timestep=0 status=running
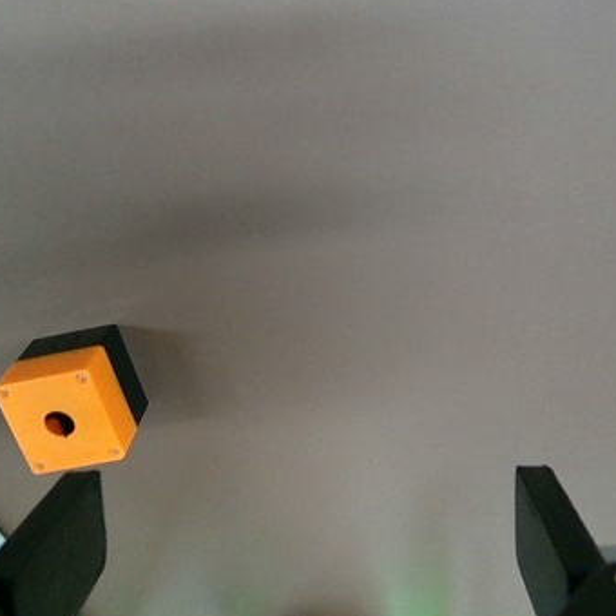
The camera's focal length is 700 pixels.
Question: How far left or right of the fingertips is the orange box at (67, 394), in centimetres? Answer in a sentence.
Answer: Lining my fingers up with the orange box at (67, 394) takes a sideways move of 19 centimetres to the left.

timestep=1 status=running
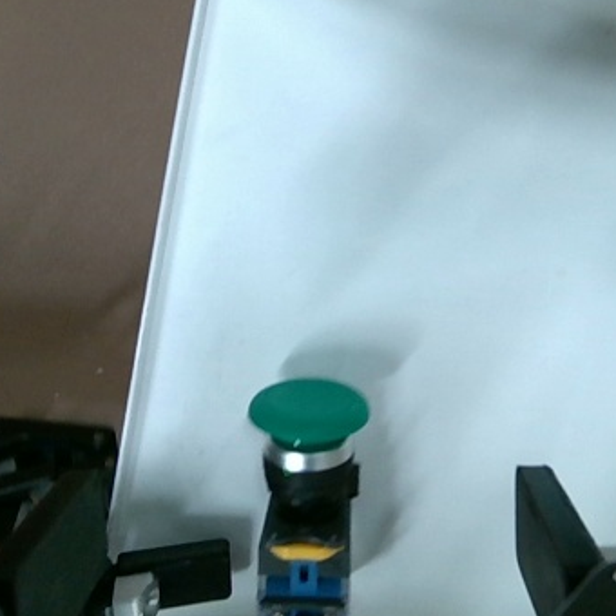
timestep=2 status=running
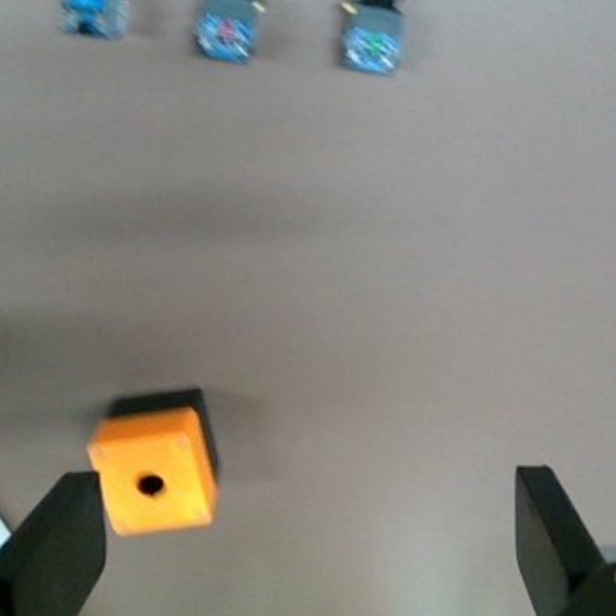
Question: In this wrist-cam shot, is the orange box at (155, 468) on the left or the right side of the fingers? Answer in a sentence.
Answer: The orange box at (155, 468) lies to the gripper's left.

